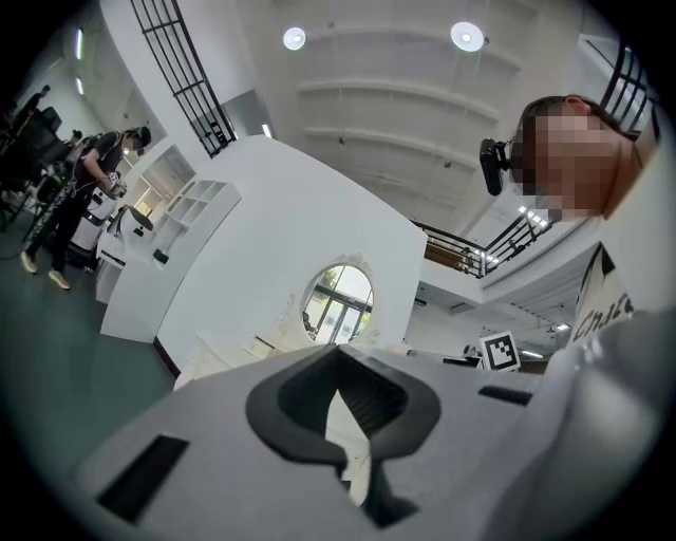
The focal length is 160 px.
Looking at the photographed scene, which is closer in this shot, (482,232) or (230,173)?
(230,173)

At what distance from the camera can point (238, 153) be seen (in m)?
2.342

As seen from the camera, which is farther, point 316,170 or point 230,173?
point 230,173

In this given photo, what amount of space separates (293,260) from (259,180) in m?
1.388

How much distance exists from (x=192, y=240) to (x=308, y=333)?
1.477m

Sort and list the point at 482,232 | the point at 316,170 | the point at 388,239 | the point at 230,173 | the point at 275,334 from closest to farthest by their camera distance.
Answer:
the point at 275,334
the point at 388,239
the point at 316,170
the point at 230,173
the point at 482,232

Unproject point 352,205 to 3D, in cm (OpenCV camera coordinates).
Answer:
(14.0, -58.8, 144.7)

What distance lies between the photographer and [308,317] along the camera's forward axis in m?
1.032

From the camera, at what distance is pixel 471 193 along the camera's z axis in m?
3.960

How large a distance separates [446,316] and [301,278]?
14.248 ft

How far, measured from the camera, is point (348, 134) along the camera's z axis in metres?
4.259

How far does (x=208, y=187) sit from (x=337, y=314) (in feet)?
6.997

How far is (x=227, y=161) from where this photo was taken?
88.88 inches

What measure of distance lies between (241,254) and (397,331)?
1.406 meters

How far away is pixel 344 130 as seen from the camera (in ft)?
13.892

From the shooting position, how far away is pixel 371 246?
1.234 m

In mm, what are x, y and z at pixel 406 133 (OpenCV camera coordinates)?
(2045, -3993, 3691)

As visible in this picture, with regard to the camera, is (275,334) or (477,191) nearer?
(275,334)

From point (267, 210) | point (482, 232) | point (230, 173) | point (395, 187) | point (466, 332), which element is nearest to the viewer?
point (267, 210)

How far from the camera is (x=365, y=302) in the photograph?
41.61 inches

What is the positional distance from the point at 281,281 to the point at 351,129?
218.65 inches

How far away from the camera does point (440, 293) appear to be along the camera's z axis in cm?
298.5

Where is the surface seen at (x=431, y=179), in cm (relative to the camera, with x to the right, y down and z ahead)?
(321.4, -302.4, 456.9)
